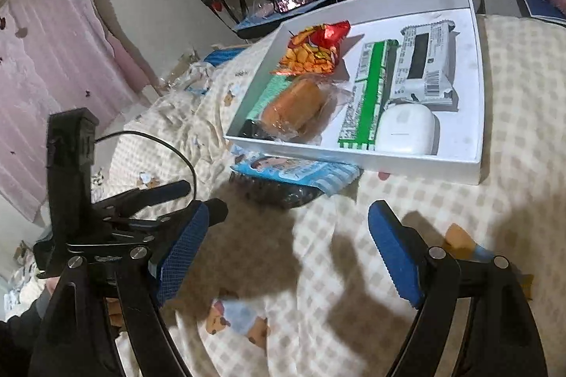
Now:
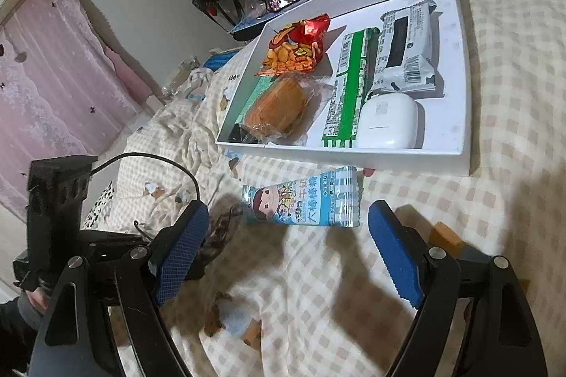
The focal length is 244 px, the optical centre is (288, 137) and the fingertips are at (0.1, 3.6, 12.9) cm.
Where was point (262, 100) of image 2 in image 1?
[281, 98]
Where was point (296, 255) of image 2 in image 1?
[307, 253]
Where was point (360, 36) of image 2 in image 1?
[381, 47]
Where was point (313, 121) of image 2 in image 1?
[328, 123]
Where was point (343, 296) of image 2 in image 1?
[358, 293]
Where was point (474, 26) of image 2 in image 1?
[488, 49]
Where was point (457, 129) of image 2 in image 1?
[469, 141]
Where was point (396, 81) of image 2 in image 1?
[415, 92]
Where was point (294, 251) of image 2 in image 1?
[305, 249]
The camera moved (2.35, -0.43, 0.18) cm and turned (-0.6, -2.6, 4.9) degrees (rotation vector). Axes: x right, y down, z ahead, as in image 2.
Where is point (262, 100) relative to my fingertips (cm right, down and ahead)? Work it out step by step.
In image 1: (281, 98)
Lens distortion: small
With the camera's turn undone = (281, 98) rotated by (0.6, 2.6, -4.9) degrees = (289, 96)
Disparity in x = 289 - 262 = 27 px
Pixels from centre = 289 - 288 = 1 px
Depth = (focal length · move right - pixels from centre · move ahead) / disparity = (244 · 2.35 - 1 · 0.18) / 27 = (573.4 - 0.18) / 27 = 573.22 / 27 = 21.2 cm
Right of the camera = (x - centre x) · depth / focal length = (262 - 288) · 21.2 / 244 = -2.3 cm
Down from the camera = (y - centre y) · depth / focal length = (100 - 137) · 21.2 / 244 = -3.2 cm
From the fingertips = (right, down, depth) - fingertips = (-2.3, -3.2, 21.2) - (0.1, 3.6, 12.9) = (-2.4, -6.8, 8.3) cm
Would closing now pinch that exact spot? no
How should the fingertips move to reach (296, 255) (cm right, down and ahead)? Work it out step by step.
In image 1: (307, 253)
Lens distortion: small
With the camera's turn undone = (307, 253) rotated by (0.6, 2.6, -4.9) degrees = (328, 248)
Disparity in x = 328 - 296 = 32 px
Pixels from centre = 328 - 288 = 40 px
Depth = (focal length · move right - pixels from centre · move ahead) / disparity = (244 · 2.35 - 40 · 0.18) / 32 = (573.4 - 7.2) / 32 = 566.2 / 32 = 17.7 cm
Right of the camera ≈ 0.6 cm
Down from the camera ≈ 9.3 cm
From the fingertips = (right, down, depth) - fingertips = (0.6, 9.3, 17.7) - (0.1, 3.6, 12.9) = (0.5, 5.7, 4.8) cm
Would closing now pinch that exact spot? no
